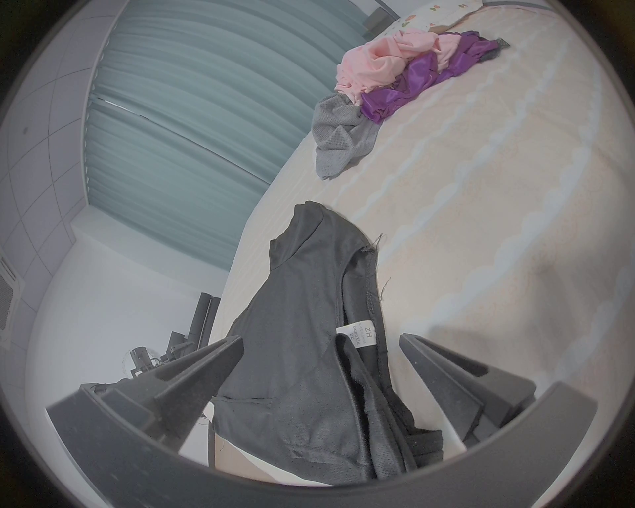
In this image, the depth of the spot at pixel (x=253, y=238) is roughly 779 millimeters.
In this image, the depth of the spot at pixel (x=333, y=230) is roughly 228 millimeters.
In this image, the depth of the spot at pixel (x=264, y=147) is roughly 1325 millimeters.
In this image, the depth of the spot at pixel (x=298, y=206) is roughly 365 millimeters.
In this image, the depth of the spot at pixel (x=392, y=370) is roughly 109 millimeters.
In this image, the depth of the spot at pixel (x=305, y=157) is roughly 657 millimeters.
